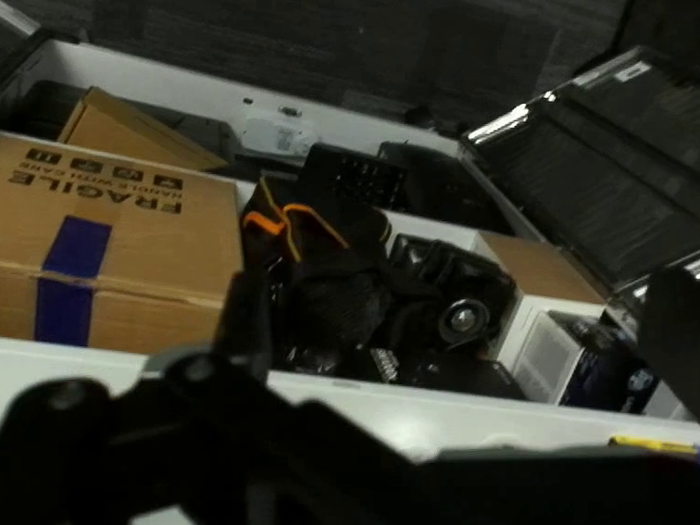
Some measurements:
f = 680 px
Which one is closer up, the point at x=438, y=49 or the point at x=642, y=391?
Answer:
the point at x=642, y=391
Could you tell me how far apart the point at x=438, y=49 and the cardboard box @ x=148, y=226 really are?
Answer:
around 32.1 inches
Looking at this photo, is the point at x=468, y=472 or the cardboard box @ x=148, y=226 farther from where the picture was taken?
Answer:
the cardboard box @ x=148, y=226
